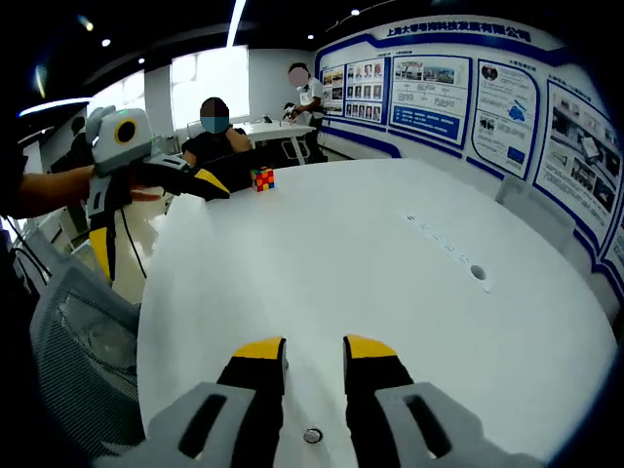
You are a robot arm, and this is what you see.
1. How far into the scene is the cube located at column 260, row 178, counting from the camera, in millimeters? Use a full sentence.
In this image, the depth of the cube located at column 260, row 178 is roughly 556 mm.
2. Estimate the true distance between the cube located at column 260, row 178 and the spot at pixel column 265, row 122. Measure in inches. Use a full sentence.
Measured in 3D, the distance from the cube located at column 260, row 178 to the spot at pixel column 265, row 122 is 115.8 in.
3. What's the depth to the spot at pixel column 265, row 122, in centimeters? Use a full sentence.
In camera coordinates, the spot at pixel column 265, row 122 has a depth of 284.2 cm.
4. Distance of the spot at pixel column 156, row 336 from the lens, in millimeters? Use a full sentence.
In this image, the depth of the spot at pixel column 156, row 336 is roughly 206 mm.
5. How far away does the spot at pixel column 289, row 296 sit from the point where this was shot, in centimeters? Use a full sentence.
Looking through the camera, the spot at pixel column 289, row 296 is about 28.3 cm away.
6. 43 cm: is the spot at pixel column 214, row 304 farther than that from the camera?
no
